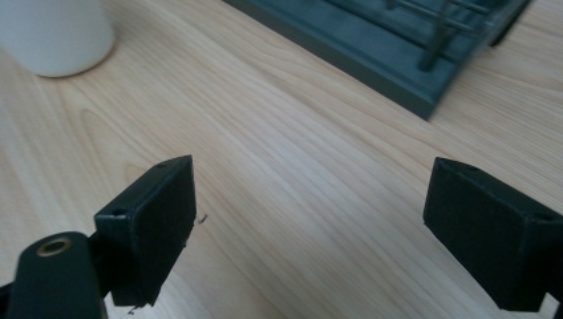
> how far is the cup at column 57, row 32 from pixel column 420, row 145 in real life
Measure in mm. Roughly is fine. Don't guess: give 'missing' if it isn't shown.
~227 mm
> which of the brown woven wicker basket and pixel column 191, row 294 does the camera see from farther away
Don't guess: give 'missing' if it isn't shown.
missing
